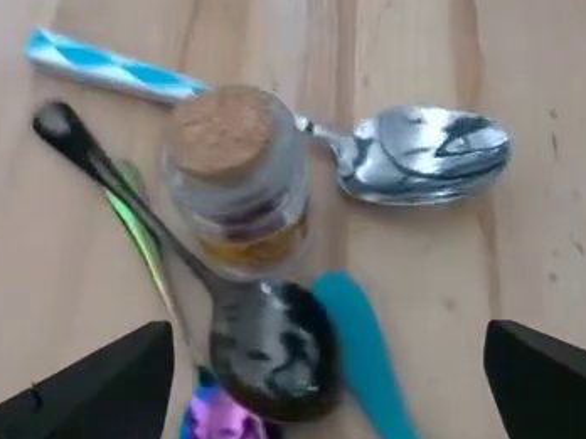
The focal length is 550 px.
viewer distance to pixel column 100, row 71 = 223 mm
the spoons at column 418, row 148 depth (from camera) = 174 mm
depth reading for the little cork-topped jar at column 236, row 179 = 138 mm
